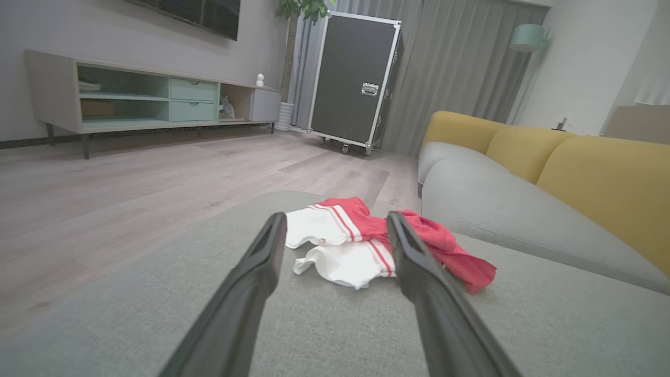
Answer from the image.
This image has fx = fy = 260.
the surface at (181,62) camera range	201.8 centimeters.
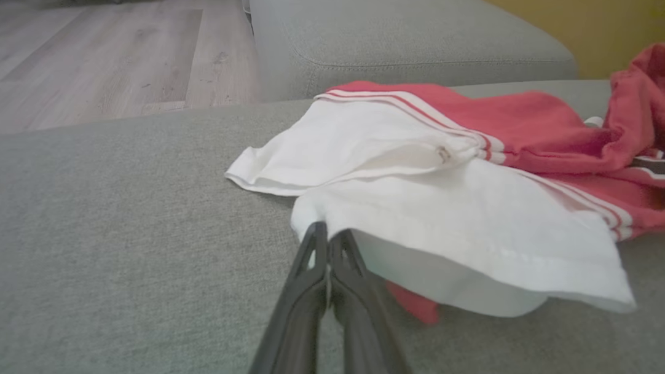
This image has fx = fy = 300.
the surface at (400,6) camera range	59.6 centimeters.
